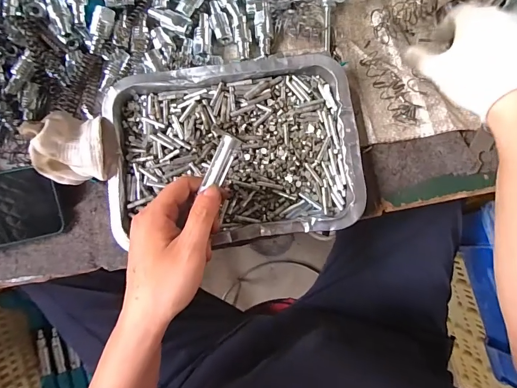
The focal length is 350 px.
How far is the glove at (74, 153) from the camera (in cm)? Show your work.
Endpoints: (19, 132), (115, 132)
True size ≈ 9.5 cm
Size in the image = 115 - 19 = 96 px
Distance = focal length × true size / size in the image = 350 × 9.5 / 96 = 34.6 cm
